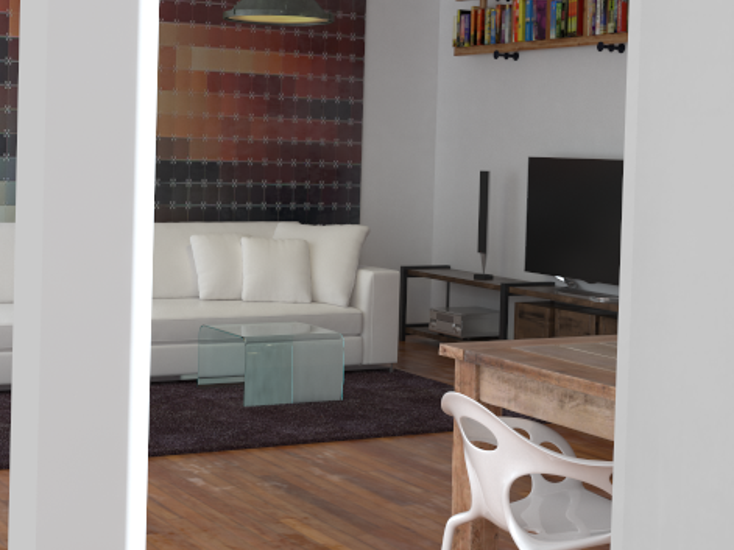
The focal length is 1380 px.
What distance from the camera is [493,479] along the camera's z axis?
3.36 meters

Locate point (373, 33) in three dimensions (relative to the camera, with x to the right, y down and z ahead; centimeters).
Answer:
(4, -164, 933)

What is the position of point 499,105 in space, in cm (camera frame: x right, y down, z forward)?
(86, -111, 902)

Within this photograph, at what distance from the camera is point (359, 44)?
30.4 feet

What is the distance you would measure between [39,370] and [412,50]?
8447mm

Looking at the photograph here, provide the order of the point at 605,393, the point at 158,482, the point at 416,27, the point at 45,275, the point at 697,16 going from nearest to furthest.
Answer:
the point at 697,16 < the point at 45,275 < the point at 605,393 < the point at 158,482 < the point at 416,27

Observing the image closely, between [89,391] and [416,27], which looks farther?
[416,27]

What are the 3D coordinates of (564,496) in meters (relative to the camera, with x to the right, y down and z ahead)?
(0.51, 0.57, 3.67)

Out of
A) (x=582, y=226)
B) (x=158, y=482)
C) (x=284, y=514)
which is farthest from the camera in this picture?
(x=582, y=226)

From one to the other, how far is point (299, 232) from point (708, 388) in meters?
7.57

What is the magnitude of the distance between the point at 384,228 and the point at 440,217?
42 cm

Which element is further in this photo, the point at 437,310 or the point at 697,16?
the point at 437,310

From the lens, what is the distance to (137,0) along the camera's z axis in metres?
1.25

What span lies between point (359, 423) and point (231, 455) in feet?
2.84

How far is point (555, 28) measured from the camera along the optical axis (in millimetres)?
8225

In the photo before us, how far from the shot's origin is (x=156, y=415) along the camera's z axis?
255 inches

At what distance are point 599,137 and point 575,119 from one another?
0.25m

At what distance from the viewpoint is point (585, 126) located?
27.2 feet

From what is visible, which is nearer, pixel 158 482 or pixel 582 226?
pixel 158 482

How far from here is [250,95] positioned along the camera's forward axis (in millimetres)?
8892

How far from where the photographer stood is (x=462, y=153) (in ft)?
30.8

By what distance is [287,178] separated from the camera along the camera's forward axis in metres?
9.09

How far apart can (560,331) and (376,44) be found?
2519 millimetres
